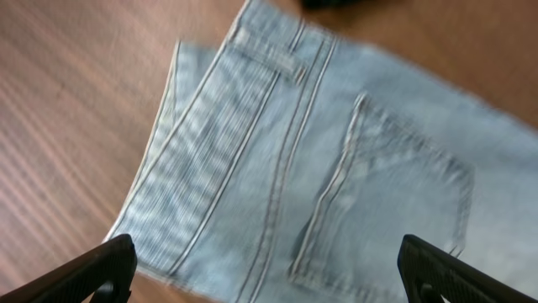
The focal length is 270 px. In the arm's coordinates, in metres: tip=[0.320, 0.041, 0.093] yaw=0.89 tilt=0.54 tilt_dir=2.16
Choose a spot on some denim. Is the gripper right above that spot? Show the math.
Denim: pixel (324, 154)
Where the gripper would land: (242, 205)
Offset right in the image ≈ 0.062 m
Offset up in the image ≈ 0.039 m
Image right, in the arm's axes = (cos(yaw), sin(yaw)) = (cos(0.89), sin(0.89)) = (0.629, 0.777)
Image up, in the arm's axes = (-sin(yaw), cos(yaw)) = (-0.777, 0.629)
Move = offset right * image right + offset up * image up = 0.062 * (0.629, 0.777) + 0.039 * (-0.777, 0.629) = (0.009, 0.073) m
New position = tip + move = (0.320, 0.041) + (0.009, 0.073) = (0.329, 0.114) m
Length of the move = sqrt(0.009^2 + 0.073^2) = 0.074 m
Lined up (within 0.02 m)? 0.074 >= 0.02, so no
